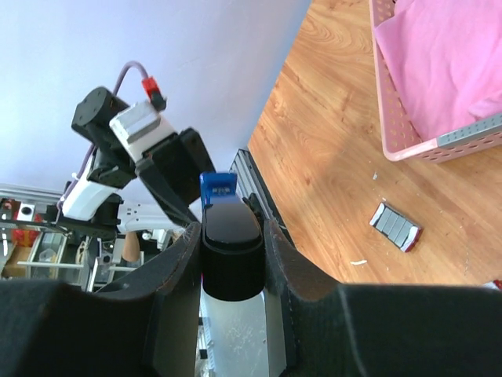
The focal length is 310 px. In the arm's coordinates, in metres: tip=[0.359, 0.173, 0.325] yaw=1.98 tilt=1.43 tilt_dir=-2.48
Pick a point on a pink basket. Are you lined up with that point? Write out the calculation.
Pink basket: pixel (401, 141)
Spot straight below the gripper: (235, 226)
Offset right in the picture ≈ -0.057 m (as if seen from straight overhead; perspective puts the point's pixel right of the landing spot)
Offset up in the picture ≈ 0.160 m
Picture right, in the arm's axes = (cos(yaw), sin(yaw)) = (cos(1.98), sin(1.98)) = (-0.398, 0.917)
Picture up, in the arm's axes = (-sin(yaw), cos(yaw)) = (-0.917, -0.398)
Move = offset right · picture right + offset up · picture up = -0.057 · (-0.398, 0.917) + 0.160 · (-0.917, -0.398) = (-0.124, -0.116) m
Target = tip + move = (0.359, 0.173) + (-0.124, -0.116) = (0.235, 0.057) m
Length of the move = √((-0.124)² + (-0.116)²) = 0.170 m
Lined up (within 0.02 m)? 0.170 ≥ 0.02, so no
